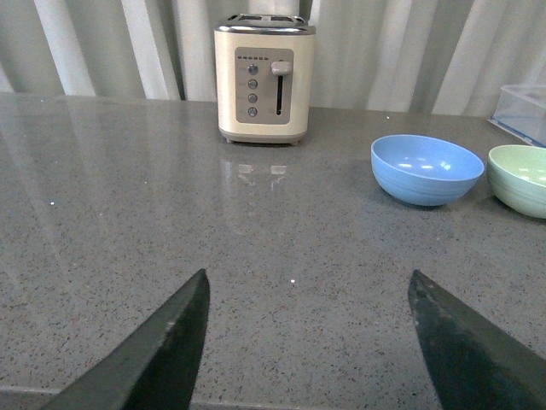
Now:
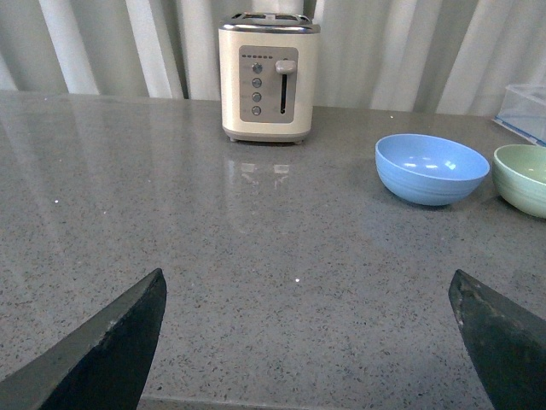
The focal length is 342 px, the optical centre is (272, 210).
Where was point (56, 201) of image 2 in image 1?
[52, 203]
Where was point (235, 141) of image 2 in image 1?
[231, 142]
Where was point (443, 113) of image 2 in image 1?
[439, 113]
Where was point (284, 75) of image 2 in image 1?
[280, 76]
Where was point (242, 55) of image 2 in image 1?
[238, 57]
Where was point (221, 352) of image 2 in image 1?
[216, 353]
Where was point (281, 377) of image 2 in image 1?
[276, 378]
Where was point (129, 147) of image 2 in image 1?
[125, 148]
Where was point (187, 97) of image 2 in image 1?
[183, 99]
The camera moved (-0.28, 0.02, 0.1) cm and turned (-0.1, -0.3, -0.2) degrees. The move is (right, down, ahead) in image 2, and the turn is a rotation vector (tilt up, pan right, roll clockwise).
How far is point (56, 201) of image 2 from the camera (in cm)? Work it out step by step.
Match in image 1: (52, 203)
Lens distortion: small
Without the rotation = (52, 203) rotated by (0.1, 0.3, 0.2) degrees = (55, 202)
Disparity in x = 55 - 56 = -1 px, too small to triangulate
Estimated depth ≈ 40.3 cm
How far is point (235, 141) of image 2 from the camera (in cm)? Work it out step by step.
Match in image 1: (231, 142)
Lens distortion: small
Without the rotation = (231, 142) rotated by (0.1, 0.3, 0.2) degrees = (233, 141)
Disparity in x = 233 - 235 = -2 px, too small to triangulate
Estimated depth ≈ 58.0 cm
